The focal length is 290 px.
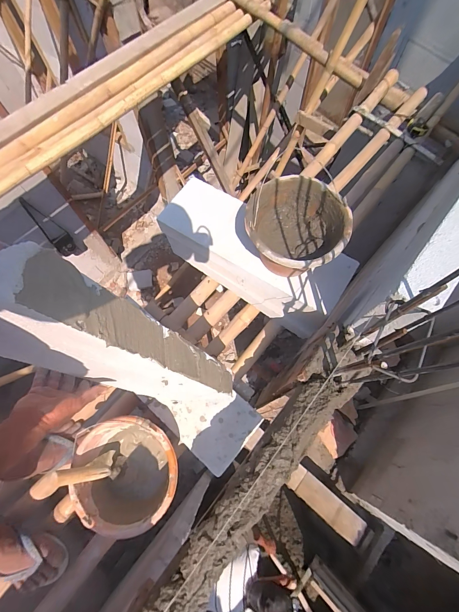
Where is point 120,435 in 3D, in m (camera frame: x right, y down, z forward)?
(-0.309, 0.368, 0.814)

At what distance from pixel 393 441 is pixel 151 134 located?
3.25 m

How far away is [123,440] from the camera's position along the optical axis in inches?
32.19

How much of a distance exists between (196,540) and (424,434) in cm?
221.0

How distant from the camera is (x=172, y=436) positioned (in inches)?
32.83

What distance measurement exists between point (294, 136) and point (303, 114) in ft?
0.54

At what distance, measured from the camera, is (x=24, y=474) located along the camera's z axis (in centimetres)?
74.8

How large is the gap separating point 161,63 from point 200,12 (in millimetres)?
412

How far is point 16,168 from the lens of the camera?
1.30 meters

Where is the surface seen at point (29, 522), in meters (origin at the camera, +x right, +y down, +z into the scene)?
(-0.583, 0.631, 0.837)

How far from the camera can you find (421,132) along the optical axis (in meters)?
1.17

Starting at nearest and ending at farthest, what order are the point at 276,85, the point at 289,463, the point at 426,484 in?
the point at 289,463, the point at 426,484, the point at 276,85

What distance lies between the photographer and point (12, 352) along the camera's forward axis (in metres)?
0.43

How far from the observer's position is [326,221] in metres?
0.75

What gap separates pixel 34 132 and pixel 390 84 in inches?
65.85

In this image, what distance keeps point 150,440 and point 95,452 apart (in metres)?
0.14

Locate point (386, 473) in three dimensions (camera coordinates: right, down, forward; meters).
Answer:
(1.180, 1.257, 2.158)

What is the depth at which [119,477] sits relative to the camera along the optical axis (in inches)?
30.98

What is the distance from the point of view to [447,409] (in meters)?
2.04

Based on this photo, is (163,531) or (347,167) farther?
(163,531)

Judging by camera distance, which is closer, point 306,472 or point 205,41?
point 205,41

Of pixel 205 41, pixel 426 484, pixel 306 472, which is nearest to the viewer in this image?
pixel 205 41

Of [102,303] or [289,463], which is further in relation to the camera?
[289,463]
